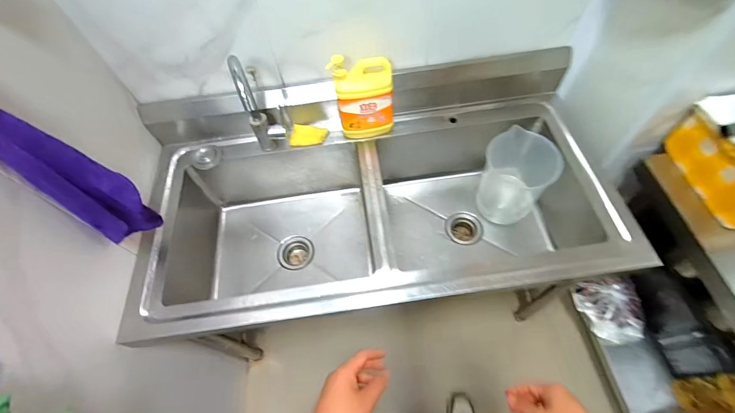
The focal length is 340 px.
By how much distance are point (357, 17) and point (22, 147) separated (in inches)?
28.48

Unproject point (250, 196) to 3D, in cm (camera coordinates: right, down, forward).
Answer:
(-39.2, -3.5, 114.9)

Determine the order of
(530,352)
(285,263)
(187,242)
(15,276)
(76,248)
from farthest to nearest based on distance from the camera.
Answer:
(530,352), (285,263), (187,242), (76,248), (15,276)

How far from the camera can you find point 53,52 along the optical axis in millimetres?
656

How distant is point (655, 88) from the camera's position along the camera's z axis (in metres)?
0.79

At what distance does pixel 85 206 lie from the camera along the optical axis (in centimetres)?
64.3

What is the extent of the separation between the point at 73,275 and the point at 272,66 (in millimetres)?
639

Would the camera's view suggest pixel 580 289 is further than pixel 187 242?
Yes

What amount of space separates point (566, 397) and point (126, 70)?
113.8cm

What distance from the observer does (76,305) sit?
25.46 inches

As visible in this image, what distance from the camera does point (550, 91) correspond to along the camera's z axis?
100.3 cm

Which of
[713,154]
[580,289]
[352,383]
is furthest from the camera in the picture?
[580,289]

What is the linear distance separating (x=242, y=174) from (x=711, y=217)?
124.0 centimetres

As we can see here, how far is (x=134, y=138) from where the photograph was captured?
0.88 m

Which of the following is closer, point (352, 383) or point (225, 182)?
point (352, 383)

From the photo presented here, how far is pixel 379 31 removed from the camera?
891mm

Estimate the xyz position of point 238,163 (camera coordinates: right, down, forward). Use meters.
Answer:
(-0.392, -0.131, 1.036)

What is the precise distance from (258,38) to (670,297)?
152.1 centimetres

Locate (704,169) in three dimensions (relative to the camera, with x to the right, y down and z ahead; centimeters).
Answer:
(77.0, -8.5, 77.9)

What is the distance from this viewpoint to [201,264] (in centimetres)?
100.6

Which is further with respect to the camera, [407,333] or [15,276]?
[407,333]

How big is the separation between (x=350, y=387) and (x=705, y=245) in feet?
3.11

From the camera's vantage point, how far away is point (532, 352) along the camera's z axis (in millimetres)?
1393
